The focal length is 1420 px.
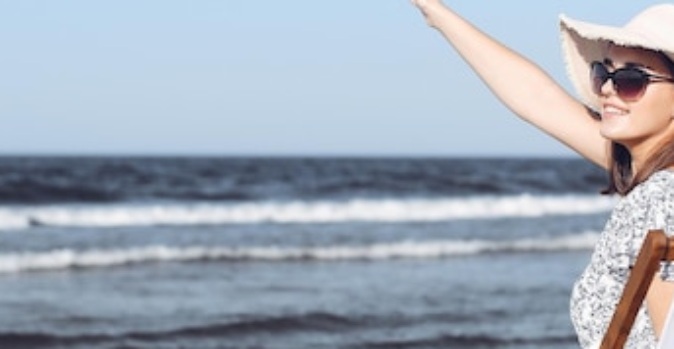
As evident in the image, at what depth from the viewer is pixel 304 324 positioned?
33.0ft

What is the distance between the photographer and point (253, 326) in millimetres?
9908

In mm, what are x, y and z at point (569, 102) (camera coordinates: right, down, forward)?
(621, -191, 3794)

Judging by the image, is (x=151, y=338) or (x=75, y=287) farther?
(x=75, y=287)

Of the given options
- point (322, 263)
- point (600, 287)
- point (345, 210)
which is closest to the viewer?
point (600, 287)

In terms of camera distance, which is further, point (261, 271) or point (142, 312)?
point (261, 271)

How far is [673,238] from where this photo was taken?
2493 millimetres

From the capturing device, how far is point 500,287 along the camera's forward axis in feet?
42.3

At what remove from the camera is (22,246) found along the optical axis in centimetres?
1767

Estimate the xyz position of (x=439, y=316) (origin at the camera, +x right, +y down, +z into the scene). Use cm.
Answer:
(77, 107, 1066)

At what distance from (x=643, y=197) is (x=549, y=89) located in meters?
0.80

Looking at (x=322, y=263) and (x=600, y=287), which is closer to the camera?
(x=600, y=287)

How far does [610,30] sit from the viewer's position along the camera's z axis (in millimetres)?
3229

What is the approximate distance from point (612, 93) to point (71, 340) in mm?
6637

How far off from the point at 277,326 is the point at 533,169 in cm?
3370

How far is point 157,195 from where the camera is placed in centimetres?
2846

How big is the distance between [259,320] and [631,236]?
288 inches

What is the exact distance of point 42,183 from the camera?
27.7 metres

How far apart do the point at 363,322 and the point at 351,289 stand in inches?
93.9

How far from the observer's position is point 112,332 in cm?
971

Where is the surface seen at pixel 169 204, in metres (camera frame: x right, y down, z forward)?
(-3.07, 0.56, 26.04)

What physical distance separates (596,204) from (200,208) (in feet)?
27.3

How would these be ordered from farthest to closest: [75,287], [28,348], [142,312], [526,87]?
[75,287], [142,312], [28,348], [526,87]
